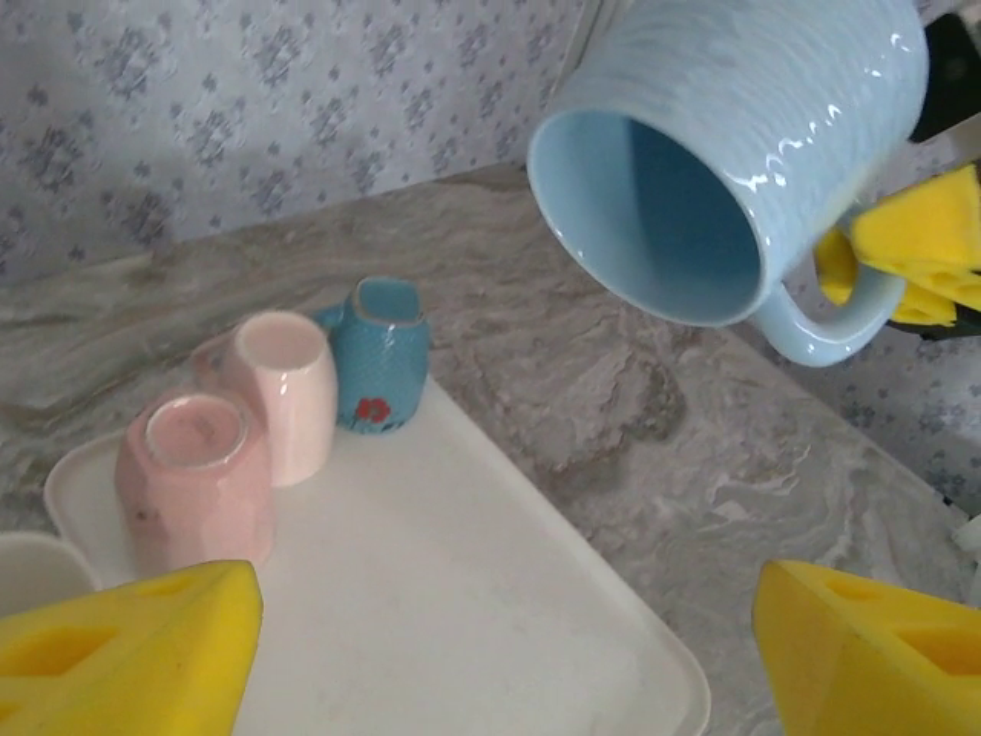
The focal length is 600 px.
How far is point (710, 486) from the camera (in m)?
0.536
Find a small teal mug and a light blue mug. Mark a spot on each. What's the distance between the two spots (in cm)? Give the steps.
Small teal mug: at (376, 328), depth ≈ 40.0 cm
Light blue mug: at (721, 131), depth ≈ 15.2 cm
Difference across the image ≈ 14.2 cm
Depth difference = 40.0 - 15.2 = 24.8 cm
Straight-line distance = sqrt(difference across the image^2 + depth difference^2) = sqrt(14.2^2 + 24.8^2) = 28.6 cm
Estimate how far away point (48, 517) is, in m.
0.357
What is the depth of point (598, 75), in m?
0.168
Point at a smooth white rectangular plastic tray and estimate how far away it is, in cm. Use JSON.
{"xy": [440, 606], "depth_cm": 39.0}
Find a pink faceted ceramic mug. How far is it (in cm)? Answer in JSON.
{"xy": [273, 359], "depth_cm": 35.4}
